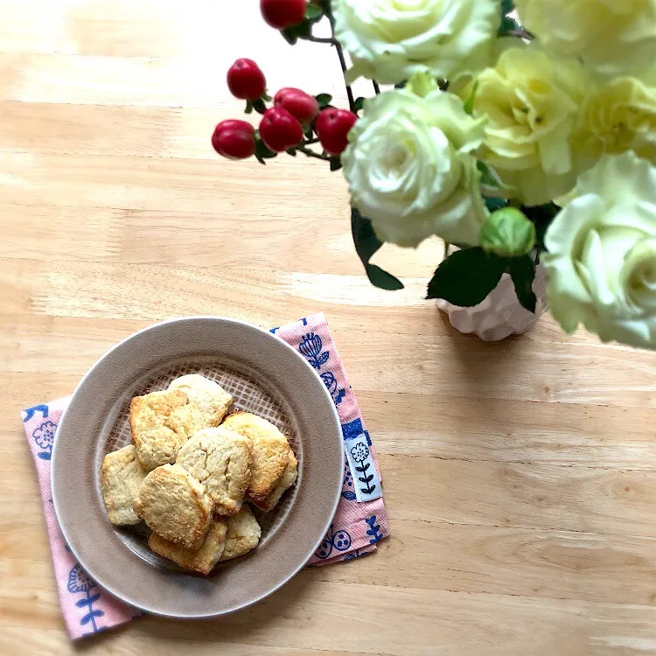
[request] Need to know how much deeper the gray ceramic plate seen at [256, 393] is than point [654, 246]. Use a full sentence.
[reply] Depth-wise, the gray ceramic plate seen at [256, 393] exceeds point [654, 246] by 30.0 centimeters.
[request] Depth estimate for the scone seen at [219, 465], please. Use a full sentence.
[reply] The camera's distance to the scone seen at [219, 465] comes out to 67.4 centimeters.
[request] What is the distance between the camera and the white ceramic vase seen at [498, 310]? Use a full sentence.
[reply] The white ceramic vase seen at [498, 310] is at a depth of 67.4 centimeters.
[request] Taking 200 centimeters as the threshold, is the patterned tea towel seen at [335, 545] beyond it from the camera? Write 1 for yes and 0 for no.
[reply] 0
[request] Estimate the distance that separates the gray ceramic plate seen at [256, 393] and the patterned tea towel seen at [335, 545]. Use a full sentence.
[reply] A string stretched from the gray ceramic plate seen at [256, 393] to the patterned tea towel seen at [335, 545] would measure 12.0 centimeters.
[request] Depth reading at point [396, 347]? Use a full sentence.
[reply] The camera sees point [396, 347] at a depth of 74.9 centimeters.
